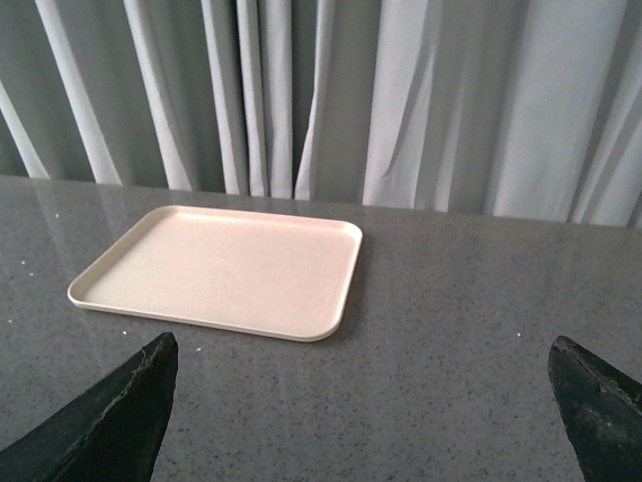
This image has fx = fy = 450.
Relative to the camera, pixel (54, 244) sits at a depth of 59 cm.
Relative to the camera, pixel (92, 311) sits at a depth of 48 cm.
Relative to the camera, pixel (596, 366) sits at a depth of 9 cm.
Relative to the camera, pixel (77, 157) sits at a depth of 77 cm.
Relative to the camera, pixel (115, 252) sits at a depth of 56 cm.
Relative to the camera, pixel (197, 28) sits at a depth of 61 cm.
